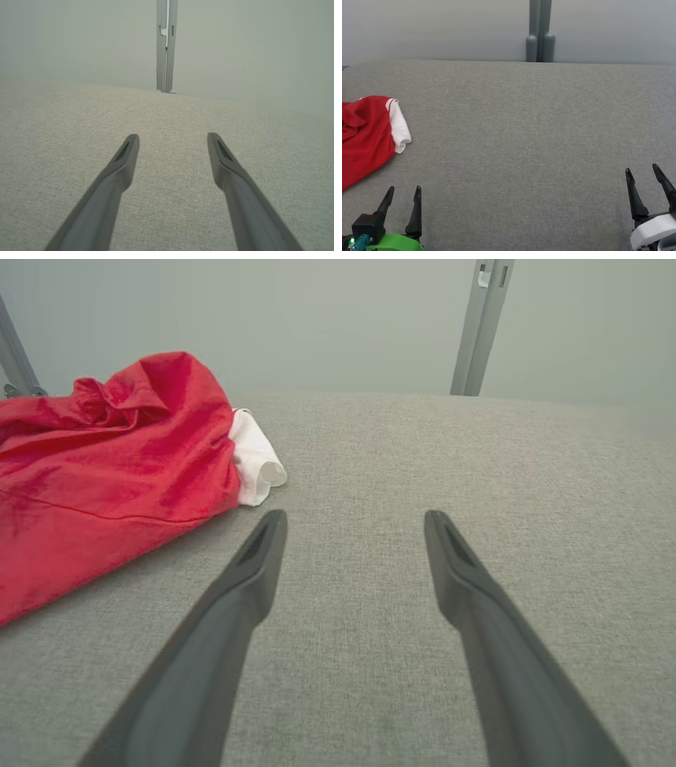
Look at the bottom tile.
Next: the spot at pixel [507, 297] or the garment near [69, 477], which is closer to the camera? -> garment near [69, 477]
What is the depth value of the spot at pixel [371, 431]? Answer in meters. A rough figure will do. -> 0.35
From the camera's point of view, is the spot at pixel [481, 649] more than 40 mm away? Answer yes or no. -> Yes
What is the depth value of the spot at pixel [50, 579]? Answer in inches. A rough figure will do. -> 7
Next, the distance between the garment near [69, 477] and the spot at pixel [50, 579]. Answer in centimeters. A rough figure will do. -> 6
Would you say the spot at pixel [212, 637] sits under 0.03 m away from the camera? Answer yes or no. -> No
